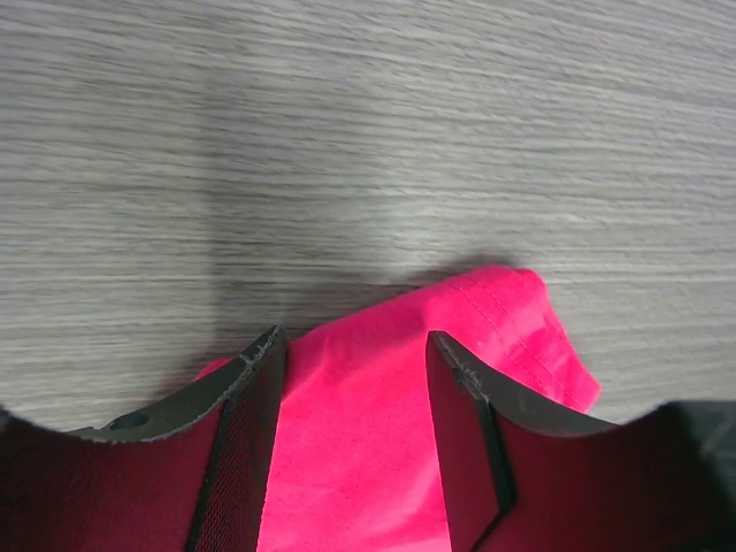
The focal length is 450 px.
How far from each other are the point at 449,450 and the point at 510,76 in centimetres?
12.1

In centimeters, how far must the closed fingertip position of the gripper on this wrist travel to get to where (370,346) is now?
0.8

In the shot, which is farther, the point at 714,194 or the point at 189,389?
the point at 714,194

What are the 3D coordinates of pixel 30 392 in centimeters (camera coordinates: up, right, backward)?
(-3.4, -10.1, -13.3)

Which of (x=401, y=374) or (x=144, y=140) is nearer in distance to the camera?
(x=144, y=140)

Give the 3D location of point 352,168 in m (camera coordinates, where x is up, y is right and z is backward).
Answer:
(0.035, -0.005, -0.144)

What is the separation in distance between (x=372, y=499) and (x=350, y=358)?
0.208 feet

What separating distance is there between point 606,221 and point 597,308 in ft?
0.129

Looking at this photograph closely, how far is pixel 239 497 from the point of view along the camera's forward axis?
0.089 metres

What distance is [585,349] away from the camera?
20.4 cm

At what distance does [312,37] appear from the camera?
0.423 ft

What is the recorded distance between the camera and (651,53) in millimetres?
168

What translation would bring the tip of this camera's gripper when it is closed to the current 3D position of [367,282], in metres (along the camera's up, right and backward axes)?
(0.017, 0.003, -0.008)

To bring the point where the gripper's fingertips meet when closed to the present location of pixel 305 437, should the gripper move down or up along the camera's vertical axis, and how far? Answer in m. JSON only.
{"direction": "down", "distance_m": 0.038}

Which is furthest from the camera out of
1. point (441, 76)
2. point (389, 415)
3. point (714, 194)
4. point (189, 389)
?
point (714, 194)

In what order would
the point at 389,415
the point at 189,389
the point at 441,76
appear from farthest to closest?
the point at 389,415 → the point at 441,76 → the point at 189,389

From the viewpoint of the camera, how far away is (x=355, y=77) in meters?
0.136

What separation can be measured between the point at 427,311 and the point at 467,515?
75mm

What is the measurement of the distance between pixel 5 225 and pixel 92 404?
2.29 inches

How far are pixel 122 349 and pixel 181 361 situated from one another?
1.8 cm

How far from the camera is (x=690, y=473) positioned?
0.035 m

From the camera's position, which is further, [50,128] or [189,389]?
[50,128]

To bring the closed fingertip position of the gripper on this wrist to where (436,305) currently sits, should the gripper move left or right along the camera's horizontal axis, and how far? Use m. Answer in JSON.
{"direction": "right", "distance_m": 0.027}

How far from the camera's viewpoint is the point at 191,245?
0.135m

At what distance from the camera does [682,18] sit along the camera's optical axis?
0.167 meters

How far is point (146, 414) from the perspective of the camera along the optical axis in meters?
0.076

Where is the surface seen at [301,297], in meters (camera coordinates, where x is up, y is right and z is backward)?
(-0.006, -0.022, -0.152)
